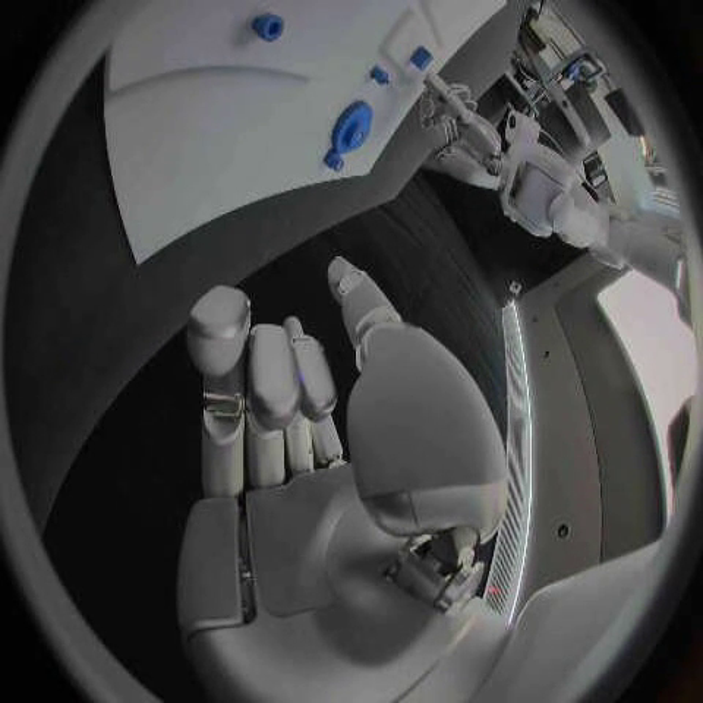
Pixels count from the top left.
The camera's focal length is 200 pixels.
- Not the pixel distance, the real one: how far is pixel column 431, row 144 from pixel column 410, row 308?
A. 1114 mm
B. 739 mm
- B
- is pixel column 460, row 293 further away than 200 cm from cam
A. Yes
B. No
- B
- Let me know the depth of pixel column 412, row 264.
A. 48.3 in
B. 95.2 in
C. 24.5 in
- A
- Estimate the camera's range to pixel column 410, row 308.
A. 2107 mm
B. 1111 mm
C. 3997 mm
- B
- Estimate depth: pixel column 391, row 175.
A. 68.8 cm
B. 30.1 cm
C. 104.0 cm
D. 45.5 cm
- D
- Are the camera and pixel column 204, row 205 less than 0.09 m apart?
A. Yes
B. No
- B
